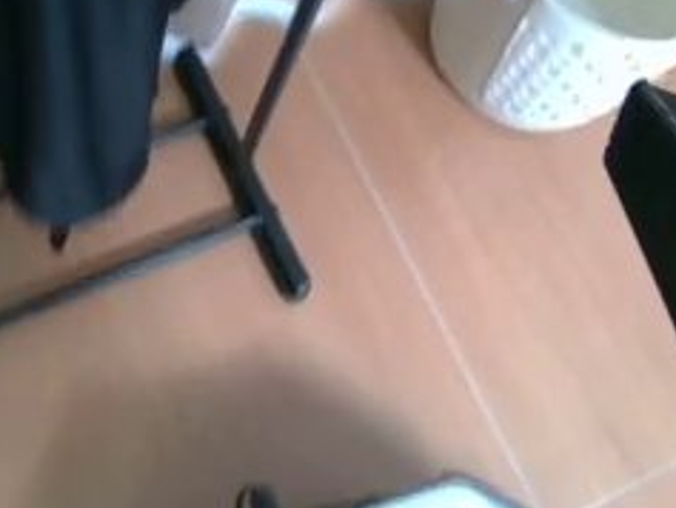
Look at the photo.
Prompt: whats closer to the camera the spot at column 560, row 286 or the spot at column 198, row 495
Response: The spot at column 198, row 495

Prompt: Could you check if the spot at column 457, row 400 is closer to the camera than 0.9 m? True or false?
Response: False

Prompt: Give the depth of the spot at column 209, row 495 relative to the camera. Measure in m.
Response: Roughly 1.19 m

Prompt: Could you estimate how far the spot at column 209, row 266 is from the camera? Measure in m.
Response: Roughly 1.31 m

Prompt: Camera distance of the spot at column 386, row 375? Measure in m.
Response: Roughly 1.32 m

Prompt: Please determine how far apart the spot at column 198, row 495 and the spot at column 386, row 375 are. Measure in m.
Response: Roughly 0.31 m

